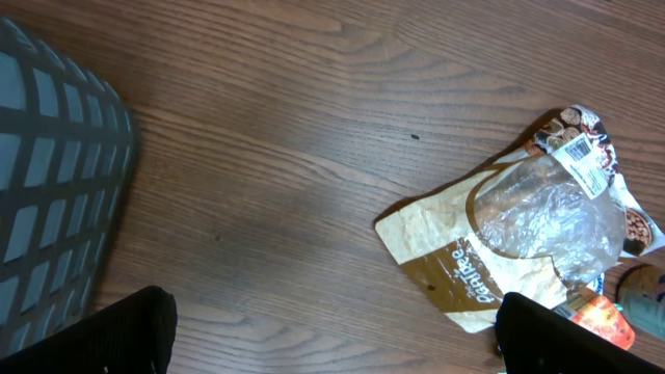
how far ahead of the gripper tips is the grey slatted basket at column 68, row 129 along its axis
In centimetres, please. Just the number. 10.4
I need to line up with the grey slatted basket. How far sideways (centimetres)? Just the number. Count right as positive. -14.3
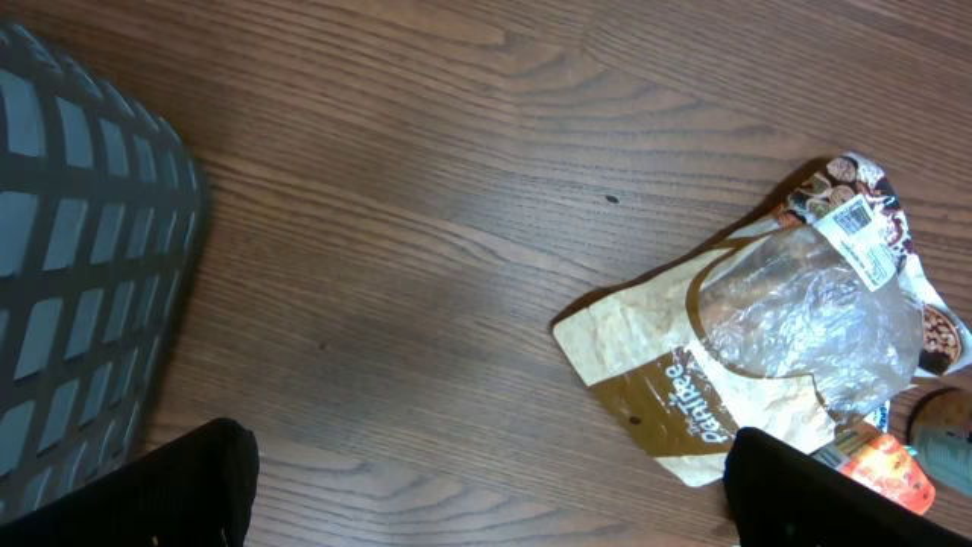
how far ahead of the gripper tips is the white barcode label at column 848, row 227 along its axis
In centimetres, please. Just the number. 19.9
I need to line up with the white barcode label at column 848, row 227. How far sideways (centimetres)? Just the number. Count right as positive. 21.1
